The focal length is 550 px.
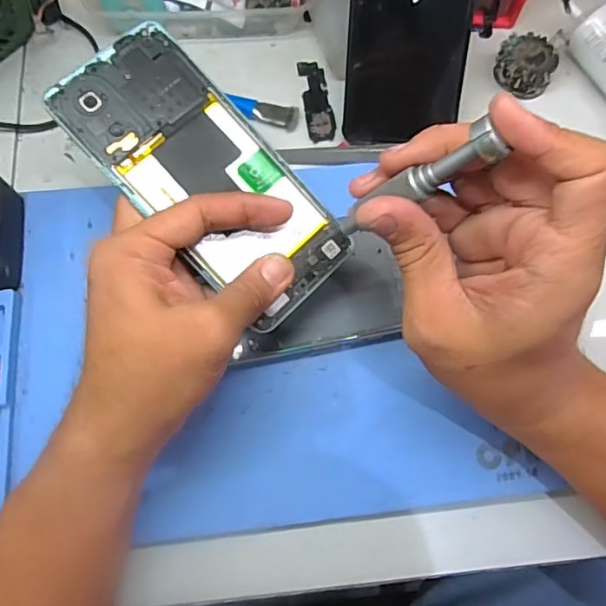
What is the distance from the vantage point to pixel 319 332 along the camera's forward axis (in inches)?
12.94

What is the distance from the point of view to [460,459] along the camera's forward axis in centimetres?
31.2

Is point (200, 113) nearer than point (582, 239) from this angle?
No

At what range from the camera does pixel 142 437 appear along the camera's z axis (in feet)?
0.804

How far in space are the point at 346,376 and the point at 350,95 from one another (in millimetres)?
189

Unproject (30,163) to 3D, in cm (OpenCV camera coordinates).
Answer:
(-18.9, -9.8, 38.4)

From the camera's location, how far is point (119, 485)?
250mm

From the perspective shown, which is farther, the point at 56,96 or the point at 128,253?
the point at 56,96

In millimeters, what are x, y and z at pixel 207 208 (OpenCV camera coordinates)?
(-46, -46, 266)

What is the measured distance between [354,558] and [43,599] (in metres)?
0.155

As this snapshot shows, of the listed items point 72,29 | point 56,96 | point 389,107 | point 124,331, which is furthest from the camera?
point 72,29

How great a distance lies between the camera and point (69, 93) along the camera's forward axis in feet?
0.910

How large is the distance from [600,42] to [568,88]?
3.6 centimetres

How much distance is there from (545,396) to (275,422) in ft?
0.490

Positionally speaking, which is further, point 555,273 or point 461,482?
point 461,482

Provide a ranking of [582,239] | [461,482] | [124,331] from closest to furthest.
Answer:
[582,239] < [124,331] < [461,482]

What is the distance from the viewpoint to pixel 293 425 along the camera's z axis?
32.0cm

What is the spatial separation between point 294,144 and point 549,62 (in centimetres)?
19.0

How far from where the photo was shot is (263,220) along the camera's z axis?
27.7 cm

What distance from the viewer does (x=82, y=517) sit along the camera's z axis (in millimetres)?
243

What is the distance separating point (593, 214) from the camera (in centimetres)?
19.7

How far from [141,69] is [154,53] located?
12 millimetres

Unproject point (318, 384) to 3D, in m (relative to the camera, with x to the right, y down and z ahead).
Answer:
(0.009, 0.047, 0.326)
